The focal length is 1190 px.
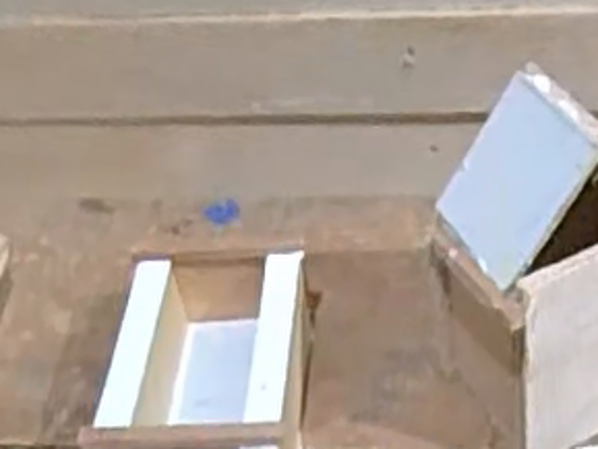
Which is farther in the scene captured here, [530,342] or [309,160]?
[309,160]

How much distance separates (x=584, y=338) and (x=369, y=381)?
143 mm

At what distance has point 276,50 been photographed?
716 millimetres

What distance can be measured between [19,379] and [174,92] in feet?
0.639

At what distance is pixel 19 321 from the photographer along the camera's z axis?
74.0cm

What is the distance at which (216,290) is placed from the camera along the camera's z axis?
0.718m

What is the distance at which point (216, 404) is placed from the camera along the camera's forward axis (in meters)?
0.679

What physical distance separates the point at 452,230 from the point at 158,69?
25.1 cm

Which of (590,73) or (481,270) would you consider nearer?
(481,270)

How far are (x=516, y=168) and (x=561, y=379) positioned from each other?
0.110 m

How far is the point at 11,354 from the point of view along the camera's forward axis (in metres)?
0.721

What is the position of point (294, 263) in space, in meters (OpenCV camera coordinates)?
(-0.002, 0.022, 0.665)

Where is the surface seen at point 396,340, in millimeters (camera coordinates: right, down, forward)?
(56, 67, 691)

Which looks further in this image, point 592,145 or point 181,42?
point 181,42

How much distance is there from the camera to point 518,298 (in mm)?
539

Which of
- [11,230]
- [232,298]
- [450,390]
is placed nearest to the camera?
[450,390]

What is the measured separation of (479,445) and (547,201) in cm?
15.6

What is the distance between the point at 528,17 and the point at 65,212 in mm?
341

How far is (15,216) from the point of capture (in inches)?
32.56

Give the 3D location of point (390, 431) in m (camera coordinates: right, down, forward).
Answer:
(0.049, 0.111, 0.640)

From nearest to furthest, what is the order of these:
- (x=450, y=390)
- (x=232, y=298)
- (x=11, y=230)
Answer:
(x=450, y=390) → (x=232, y=298) → (x=11, y=230)

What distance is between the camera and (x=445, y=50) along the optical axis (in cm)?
70.1

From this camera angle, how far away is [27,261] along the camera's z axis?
0.785m
